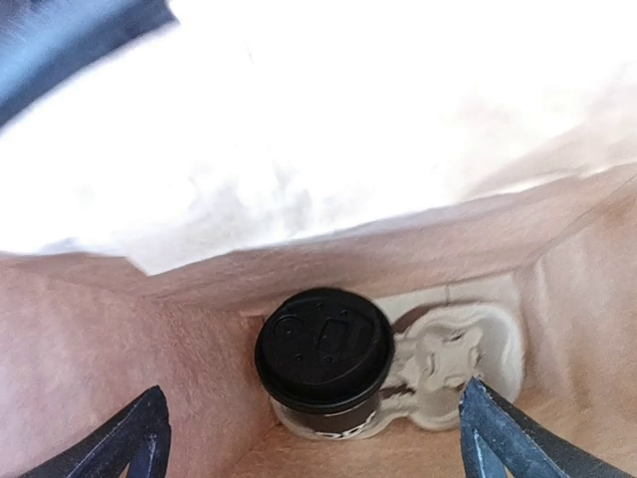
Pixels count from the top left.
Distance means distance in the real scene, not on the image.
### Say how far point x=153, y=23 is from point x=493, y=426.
11.3 cm

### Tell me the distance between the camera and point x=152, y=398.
8.5 cm

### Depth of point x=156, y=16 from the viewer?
4.1 cm

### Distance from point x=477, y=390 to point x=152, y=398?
9.4 cm

